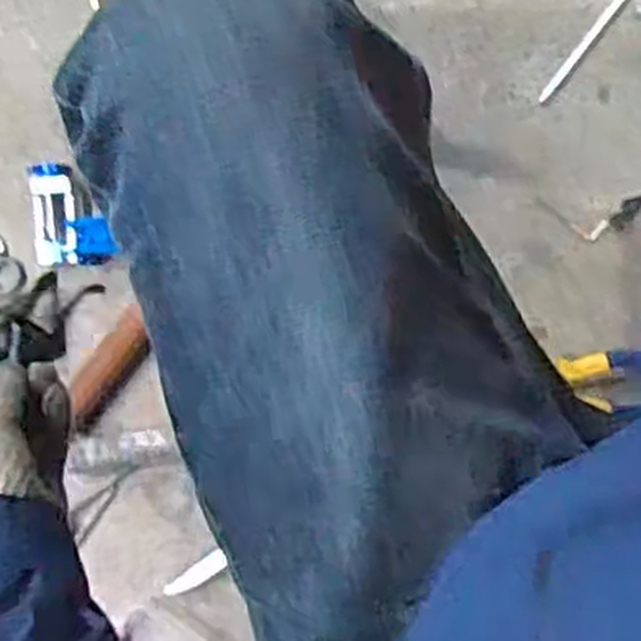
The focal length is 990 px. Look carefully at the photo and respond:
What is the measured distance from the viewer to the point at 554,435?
1.561ft

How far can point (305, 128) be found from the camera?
1.157 ft

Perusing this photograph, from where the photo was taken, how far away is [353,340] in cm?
37.3

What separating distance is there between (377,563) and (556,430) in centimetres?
12.7

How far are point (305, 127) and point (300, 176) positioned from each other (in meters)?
0.018

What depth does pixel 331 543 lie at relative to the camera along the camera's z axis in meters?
0.402

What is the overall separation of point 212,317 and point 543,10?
582mm

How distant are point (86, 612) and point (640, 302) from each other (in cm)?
52.6

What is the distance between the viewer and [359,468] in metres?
0.384

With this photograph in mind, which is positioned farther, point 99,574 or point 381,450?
point 99,574

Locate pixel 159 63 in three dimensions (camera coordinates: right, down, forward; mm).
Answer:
(-58, -93, 349)

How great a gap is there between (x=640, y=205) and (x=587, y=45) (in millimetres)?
141

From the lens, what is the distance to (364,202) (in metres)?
0.374

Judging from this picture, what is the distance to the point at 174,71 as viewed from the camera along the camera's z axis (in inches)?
13.65

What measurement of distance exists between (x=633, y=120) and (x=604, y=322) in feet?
0.555

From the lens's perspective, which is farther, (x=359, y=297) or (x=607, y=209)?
(x=607, y=209)

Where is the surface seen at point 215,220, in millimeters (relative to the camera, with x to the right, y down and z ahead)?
(-39, -37, 364)

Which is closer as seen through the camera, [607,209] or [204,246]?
[204,246]

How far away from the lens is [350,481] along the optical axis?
0.387 meters

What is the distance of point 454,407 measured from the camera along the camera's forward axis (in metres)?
0.415

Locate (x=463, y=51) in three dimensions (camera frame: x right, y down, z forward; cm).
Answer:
(12.3, -23.2, 85.7)
